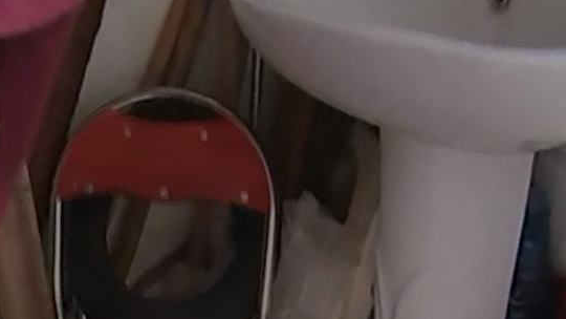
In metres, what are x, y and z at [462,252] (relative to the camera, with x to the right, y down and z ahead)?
(0.227, 0.119, 0.931)

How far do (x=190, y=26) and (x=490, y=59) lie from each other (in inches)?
27.60

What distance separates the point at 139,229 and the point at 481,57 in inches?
32.45

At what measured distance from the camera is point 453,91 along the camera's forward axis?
689 millimetres

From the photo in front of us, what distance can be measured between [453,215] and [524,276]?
0.221 metres

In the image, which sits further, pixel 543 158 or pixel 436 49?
pixel 543 158

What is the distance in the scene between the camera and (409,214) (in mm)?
952

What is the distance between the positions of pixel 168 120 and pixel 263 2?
28.5 cm

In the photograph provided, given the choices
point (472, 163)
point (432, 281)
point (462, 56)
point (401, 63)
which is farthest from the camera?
point (432, 281)

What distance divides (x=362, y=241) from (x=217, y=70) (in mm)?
374

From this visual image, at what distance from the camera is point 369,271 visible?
1.151m

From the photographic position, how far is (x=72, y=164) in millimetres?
1203

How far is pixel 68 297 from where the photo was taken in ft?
3.695

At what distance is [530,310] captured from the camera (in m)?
1.055

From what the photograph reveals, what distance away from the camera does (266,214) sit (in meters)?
1.075

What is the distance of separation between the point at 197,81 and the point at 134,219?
0.274 metres

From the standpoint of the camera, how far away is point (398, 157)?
940 millimetres

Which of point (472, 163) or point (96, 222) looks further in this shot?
point (96, 222)

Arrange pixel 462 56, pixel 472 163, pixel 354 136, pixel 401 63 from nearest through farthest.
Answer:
pixel 462 56 → pixel 401 63 → pixel 472 163 → pixel 354 136

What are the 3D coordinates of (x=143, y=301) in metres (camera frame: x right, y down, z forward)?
(-0.228, 0.231, 1.134)

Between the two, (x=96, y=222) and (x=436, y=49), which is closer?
(x=436, y=49)

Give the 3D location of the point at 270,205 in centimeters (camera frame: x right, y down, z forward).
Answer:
(-1.9, 6.9, 107.4)

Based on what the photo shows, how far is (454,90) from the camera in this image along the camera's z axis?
686 mm
